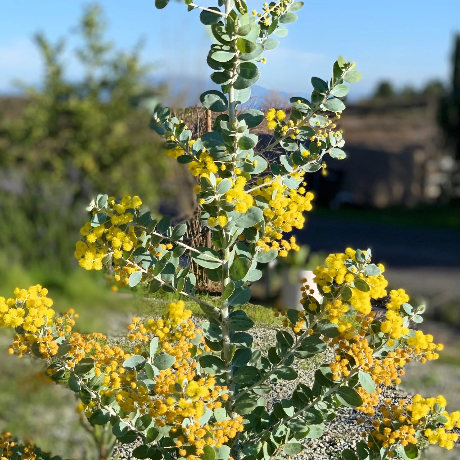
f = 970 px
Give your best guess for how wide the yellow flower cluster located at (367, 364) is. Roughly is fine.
7 cm
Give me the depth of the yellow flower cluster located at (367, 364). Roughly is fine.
103 cm
